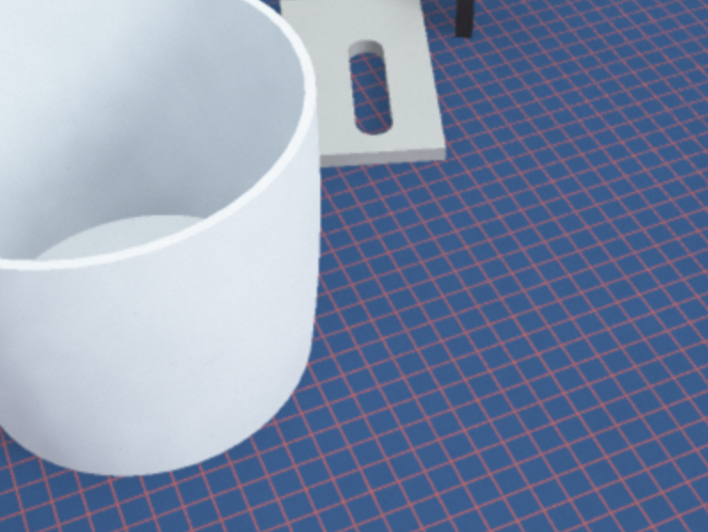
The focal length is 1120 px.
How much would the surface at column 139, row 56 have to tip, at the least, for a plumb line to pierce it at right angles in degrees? 87
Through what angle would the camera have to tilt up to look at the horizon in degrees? 47
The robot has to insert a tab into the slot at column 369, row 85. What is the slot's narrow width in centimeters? 2.1
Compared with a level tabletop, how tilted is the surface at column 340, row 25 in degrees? 0
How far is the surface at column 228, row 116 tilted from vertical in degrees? 4
